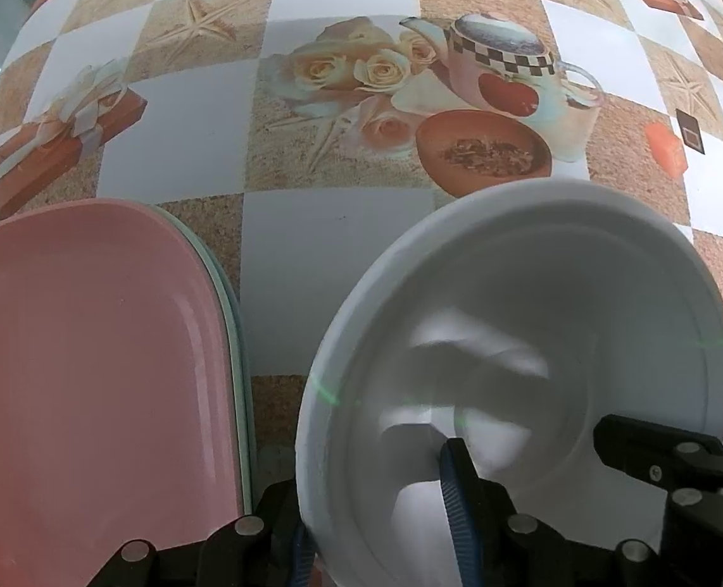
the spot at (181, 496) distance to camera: 12.0 centimeters
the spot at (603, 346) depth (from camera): 11.6 centimeters
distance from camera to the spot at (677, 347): 9.6 centimeters
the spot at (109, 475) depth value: 11.8 centimeters
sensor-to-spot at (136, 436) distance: 12.1 centimeters
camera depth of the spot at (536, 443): 12.1 centimeters
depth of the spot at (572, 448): 12.0 centimeters
